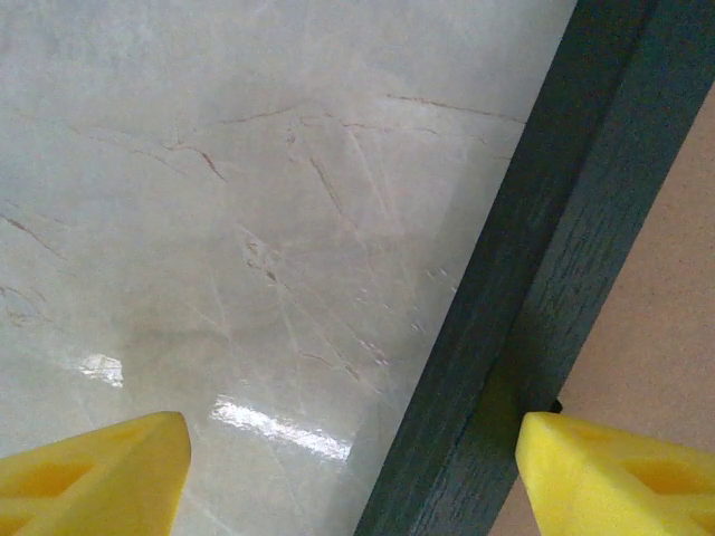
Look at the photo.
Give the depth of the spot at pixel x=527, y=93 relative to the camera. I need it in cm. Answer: Roughly 9.9cm from the viewpoint.
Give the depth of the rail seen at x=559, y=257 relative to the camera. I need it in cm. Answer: Roughly 8.3cm from the viewpoint.
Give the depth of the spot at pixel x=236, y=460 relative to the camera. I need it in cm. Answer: Roughly 11.2cm from the viewpoint.
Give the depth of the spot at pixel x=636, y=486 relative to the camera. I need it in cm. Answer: Roughly 6.1cm from the viewpoint.
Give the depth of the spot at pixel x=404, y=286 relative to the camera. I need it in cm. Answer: Roughly 10.7cm from the viewpoint.
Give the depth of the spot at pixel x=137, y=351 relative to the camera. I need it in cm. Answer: Roughly 10.0cm from the viewpoint.
